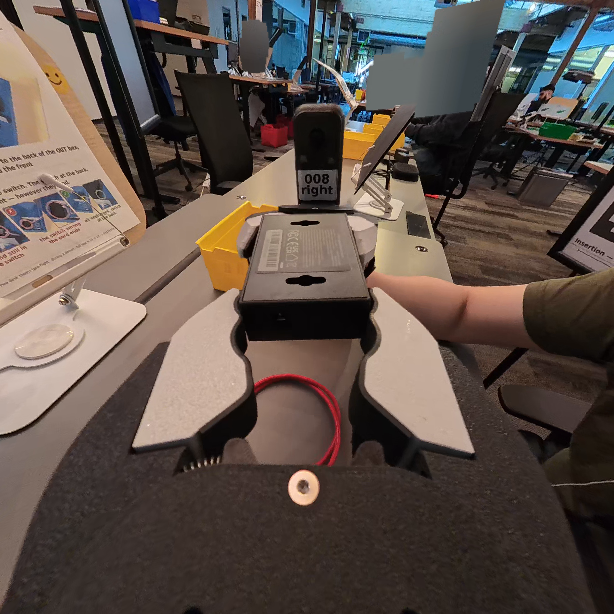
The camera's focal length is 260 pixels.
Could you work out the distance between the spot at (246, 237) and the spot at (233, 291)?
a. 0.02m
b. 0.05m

b

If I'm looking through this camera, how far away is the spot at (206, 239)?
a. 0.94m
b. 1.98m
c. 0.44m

c

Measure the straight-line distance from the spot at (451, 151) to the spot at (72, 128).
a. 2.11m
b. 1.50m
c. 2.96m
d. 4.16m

a

